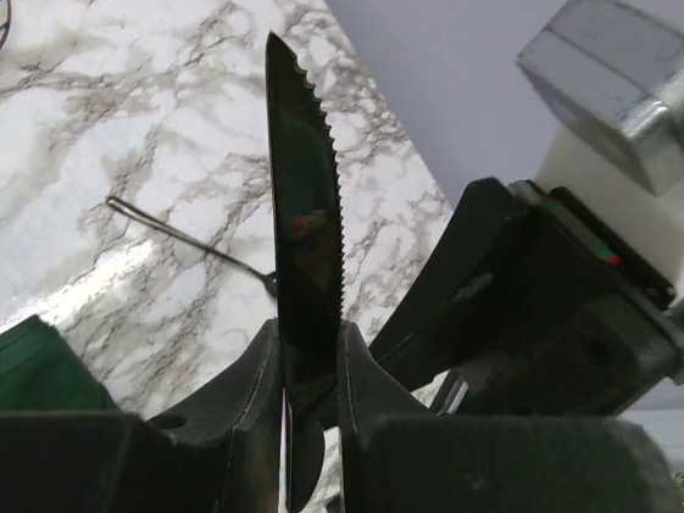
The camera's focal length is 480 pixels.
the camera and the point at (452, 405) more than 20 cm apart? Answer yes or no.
Yes

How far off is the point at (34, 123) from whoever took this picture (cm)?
36.8 cm

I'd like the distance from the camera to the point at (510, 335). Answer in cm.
17.5 cm

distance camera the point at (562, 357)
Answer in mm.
136 mm

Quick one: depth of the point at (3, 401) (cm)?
27.6 cm

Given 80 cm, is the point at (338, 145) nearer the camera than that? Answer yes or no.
Yes

